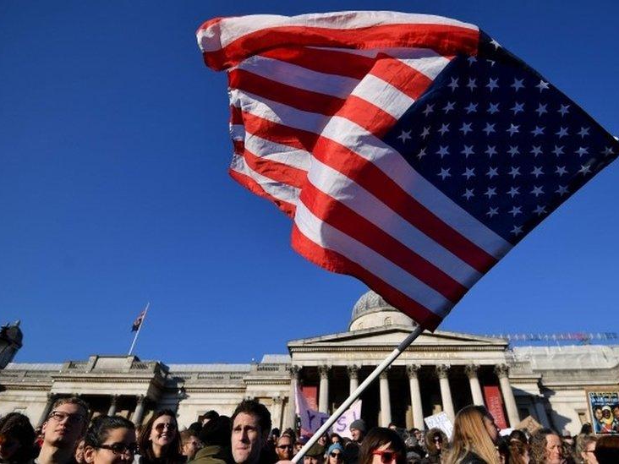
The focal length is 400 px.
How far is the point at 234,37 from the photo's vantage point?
4.06 metres

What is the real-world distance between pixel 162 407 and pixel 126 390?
338cm

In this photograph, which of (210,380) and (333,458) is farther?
(210,380)

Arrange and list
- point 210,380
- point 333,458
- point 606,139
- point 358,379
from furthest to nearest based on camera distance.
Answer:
1. point 210,380
2. point 358,379
3. point 333,458
4. point 606,139

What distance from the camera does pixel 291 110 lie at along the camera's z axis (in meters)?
4.26

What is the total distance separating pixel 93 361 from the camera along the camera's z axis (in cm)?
3848

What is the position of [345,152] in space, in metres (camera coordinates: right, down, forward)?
(0.37, -0.79, 3.97)

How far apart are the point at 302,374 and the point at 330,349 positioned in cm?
306

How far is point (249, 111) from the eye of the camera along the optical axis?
431 cm

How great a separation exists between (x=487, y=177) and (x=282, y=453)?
584 centimetres

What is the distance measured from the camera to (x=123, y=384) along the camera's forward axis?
36595 mm

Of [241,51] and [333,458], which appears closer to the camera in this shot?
[241,51]

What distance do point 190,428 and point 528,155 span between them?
7306mm

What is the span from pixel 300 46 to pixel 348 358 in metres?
31.0

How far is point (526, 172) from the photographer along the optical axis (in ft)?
13.1

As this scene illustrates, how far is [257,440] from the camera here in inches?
151

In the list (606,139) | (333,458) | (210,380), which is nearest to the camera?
(606,139)

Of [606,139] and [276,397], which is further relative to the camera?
[276,397]

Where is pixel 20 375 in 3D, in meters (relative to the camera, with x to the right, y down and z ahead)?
(-26.65, 13.38, 40.44)

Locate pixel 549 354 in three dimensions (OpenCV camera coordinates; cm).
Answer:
(2910, 1487, 4609)

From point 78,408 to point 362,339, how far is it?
3026 centimetres

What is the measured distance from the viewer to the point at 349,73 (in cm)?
410

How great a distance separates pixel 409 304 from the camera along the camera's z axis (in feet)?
13.1
